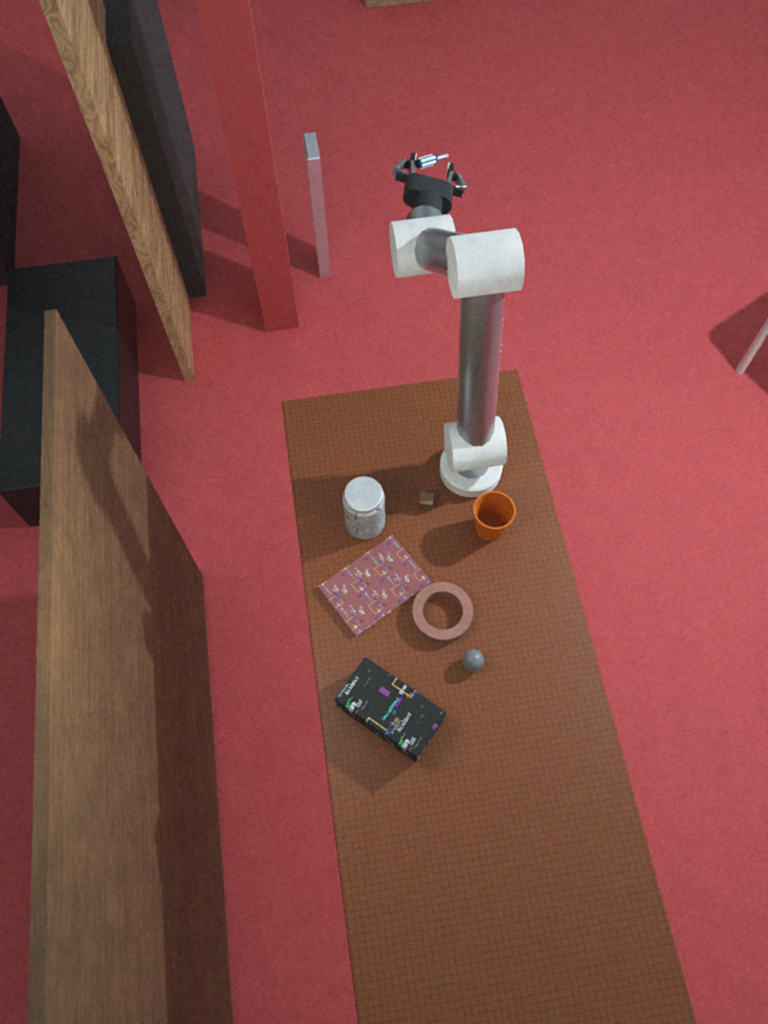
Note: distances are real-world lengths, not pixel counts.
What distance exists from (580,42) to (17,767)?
362.0 centimetres

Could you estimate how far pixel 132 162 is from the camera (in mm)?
2331

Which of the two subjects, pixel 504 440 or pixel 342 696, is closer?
pixel 342 696

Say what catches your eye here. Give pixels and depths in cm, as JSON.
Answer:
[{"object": "ball", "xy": [473, 660], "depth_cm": 152.1}, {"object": "book", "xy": [374, 585], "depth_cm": 161.5}]

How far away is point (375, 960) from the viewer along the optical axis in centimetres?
134.8

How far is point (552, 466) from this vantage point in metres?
2.778

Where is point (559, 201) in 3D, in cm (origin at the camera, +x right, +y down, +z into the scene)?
(68.6, -121.4, 329.1)

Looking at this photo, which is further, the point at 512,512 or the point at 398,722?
the point at 512,512

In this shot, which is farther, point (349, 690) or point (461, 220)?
point (461, 220)

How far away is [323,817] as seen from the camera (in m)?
2.307

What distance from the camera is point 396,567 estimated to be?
1.631 meters

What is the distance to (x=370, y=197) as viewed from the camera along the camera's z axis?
3.308 meters

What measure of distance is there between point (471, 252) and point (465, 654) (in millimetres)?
702

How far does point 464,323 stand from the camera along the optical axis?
138.9cm

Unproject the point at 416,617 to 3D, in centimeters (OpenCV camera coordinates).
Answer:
(6.1, 19.7, 157.3)

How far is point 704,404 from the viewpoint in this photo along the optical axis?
2879 mm

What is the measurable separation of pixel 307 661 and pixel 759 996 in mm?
1454

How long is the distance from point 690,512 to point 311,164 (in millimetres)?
1638
